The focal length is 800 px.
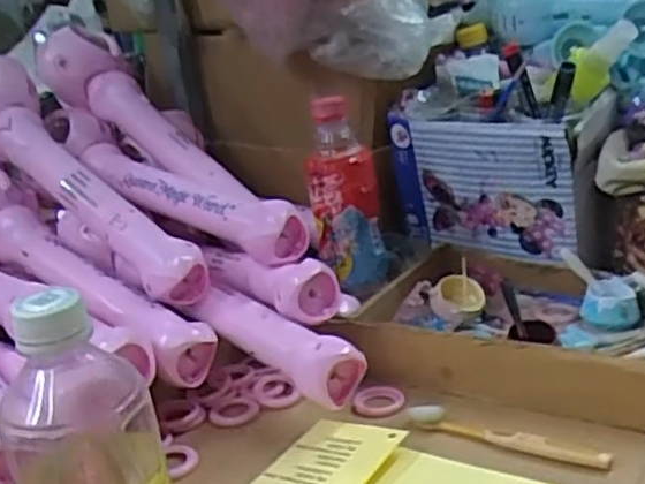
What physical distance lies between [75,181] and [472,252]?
14.42 inches

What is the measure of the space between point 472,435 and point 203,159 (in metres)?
0.339

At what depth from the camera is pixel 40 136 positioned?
0.694 meters

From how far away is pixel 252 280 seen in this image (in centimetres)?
62.9

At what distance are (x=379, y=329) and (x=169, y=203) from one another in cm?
20.6

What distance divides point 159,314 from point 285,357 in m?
0.100

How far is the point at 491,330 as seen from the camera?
2.227 ft

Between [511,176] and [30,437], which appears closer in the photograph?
[30,437]

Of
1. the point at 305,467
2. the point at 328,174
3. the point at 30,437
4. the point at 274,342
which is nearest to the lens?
the point at 30,437

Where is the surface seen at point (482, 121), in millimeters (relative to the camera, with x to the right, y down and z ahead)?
(141, -106, 703)

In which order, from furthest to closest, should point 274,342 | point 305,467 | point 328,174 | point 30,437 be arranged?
point 328,174 > point 274,342 > point 305,467 > point 30,437

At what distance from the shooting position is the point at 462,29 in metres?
0.826

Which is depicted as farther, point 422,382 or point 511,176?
point 511,176

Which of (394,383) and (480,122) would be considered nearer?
(394,383)

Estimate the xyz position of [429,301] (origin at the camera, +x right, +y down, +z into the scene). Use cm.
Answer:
(9.3, 5.2, 69.4)

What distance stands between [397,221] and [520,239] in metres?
0.129

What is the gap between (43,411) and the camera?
1.089 ft

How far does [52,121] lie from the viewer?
30.85 inches

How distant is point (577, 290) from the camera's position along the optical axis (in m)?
0.712

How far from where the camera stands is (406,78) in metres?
0.736

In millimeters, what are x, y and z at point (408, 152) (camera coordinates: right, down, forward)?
(82, -85, 758)

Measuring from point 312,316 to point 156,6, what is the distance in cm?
41.4

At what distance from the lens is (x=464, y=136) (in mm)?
713
